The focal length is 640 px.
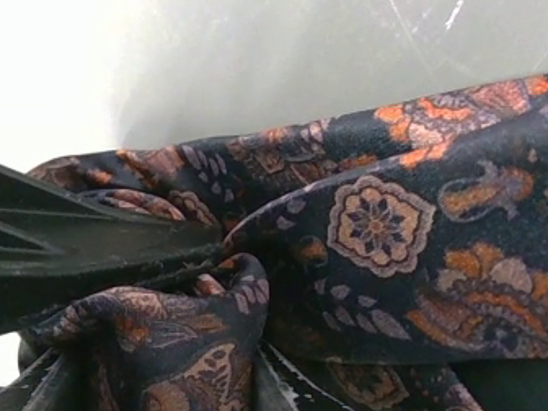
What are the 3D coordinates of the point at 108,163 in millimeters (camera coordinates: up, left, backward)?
(11, 42, -159)

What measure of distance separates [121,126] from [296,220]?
7.1 cm

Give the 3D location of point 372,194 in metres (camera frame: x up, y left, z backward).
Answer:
(0.002, -0.015, -0.106)

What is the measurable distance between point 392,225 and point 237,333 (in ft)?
0.107

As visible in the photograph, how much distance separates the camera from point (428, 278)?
102 mm

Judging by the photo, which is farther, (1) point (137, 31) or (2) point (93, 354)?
(1) point (137, 31)

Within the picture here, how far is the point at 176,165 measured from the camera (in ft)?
0.492

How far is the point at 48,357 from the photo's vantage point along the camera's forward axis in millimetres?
118

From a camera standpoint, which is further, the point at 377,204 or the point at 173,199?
the point at 173,199

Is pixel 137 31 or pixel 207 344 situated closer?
pixel 207 344

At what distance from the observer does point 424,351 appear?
107 millimetres

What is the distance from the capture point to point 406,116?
107 mm

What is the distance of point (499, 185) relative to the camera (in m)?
0.093

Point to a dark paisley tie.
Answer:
(475, 238)

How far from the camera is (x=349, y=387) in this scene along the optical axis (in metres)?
0.123

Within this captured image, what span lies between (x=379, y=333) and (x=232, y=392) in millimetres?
28

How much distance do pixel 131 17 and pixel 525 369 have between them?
0.115 m

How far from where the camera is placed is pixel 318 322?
12.0 centimetres
